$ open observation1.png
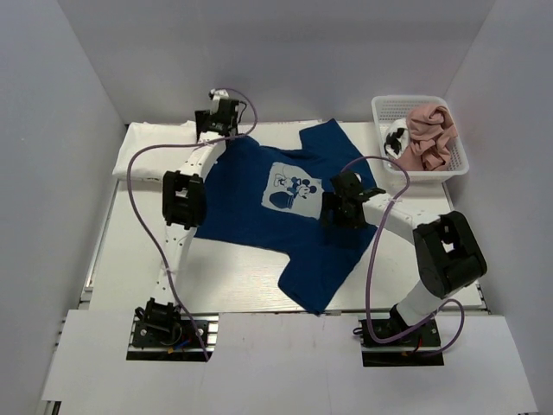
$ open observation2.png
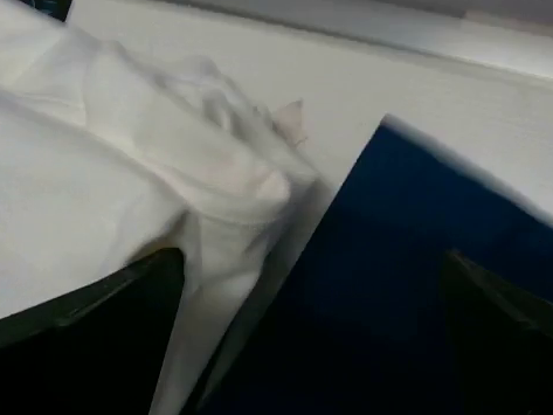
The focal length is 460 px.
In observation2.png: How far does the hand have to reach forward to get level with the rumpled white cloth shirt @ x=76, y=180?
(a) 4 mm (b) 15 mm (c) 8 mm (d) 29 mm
d
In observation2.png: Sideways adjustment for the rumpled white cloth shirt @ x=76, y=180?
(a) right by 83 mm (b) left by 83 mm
b
